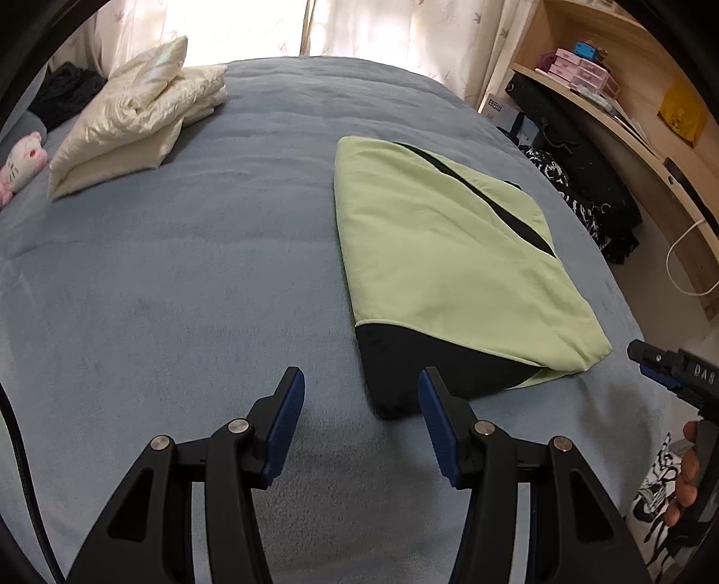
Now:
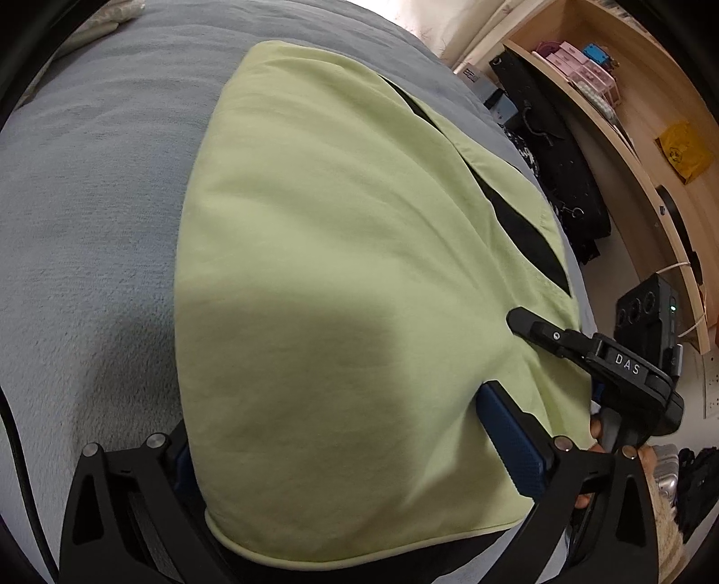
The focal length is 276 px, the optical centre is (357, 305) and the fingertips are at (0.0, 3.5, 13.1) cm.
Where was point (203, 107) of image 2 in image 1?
[323, 177]
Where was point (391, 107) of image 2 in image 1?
[421, 169]
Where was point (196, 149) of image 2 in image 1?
[331, 200]
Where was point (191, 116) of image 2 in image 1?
[319, 182]
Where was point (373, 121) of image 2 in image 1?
[416, 179]
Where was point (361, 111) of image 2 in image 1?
[409, 174]
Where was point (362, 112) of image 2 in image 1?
[409, 175]
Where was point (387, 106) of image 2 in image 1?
[420, 169]
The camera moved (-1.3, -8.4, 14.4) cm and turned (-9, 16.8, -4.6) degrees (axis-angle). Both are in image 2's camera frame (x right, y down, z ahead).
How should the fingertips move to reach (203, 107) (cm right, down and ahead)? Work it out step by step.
In image 1: (323, 177)
Lens distortion: too large to triangulate
Estimated depth ≈ 12.0 cm
Right of the camera ≈ -9.7 cm
Down from the camera ≈ -12.5 cm
From the fingertips = (right, down, depth) − fingertips = (-9.7, -12.5, 12.0) − (0.0, 3.5, 13.1) = (-9.7, -16.0, -1.1) cm
If I closed now, would that point be between the fingertips? no
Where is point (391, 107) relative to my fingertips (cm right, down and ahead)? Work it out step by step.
In image 1: (421, 169)
Lens distortion: too large to triangulate
Estimated depth ≈ 12.0 cm
Right of the camera ≈ 1.8 cm
Down from the camera ≈ -10.7 cm
From the fingertips = (right, down, depth) − fingertips = (1.8, -10.7, 12.0) − (0.0, 3.5, 13.1) = (1.8, -14.2, -1.1) cm
If I closed now, would that point be between the fingertips? no
